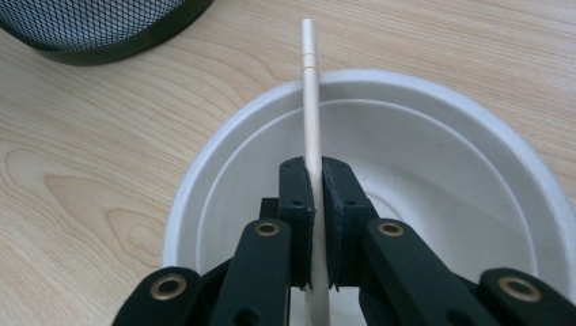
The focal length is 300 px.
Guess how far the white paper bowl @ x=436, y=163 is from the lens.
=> Maybe 12.6 centimeters.
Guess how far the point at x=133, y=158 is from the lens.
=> Maybe 18.8 centimeters.
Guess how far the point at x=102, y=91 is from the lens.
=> Maybe 21.8 centimeters.
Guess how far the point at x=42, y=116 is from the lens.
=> Maybe 21.9 centimeters.
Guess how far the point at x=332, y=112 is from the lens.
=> Maybe 12.6 centimeters.
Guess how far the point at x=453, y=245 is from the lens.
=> Maybe 11.5 centimeters.
